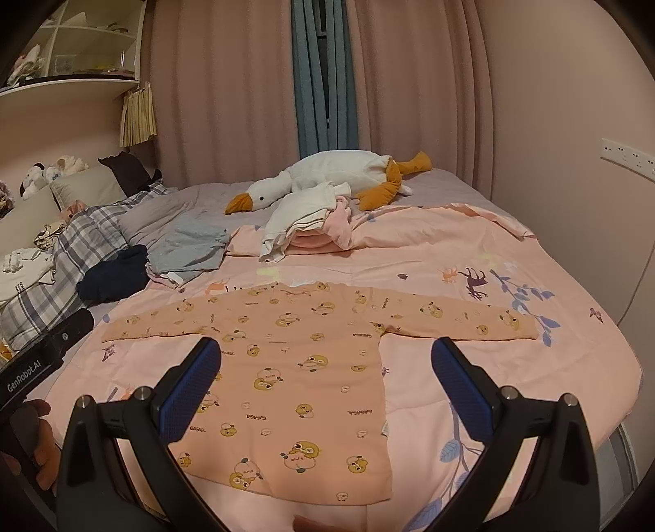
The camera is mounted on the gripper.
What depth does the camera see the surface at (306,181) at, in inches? 40.6 in
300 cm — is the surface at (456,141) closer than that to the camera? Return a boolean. true
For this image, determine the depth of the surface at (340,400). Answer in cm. 32.9 cm
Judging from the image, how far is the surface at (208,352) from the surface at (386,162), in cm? 101.1 cm
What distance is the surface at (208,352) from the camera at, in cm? 9.5 cm
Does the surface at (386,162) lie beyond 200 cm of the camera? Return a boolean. false
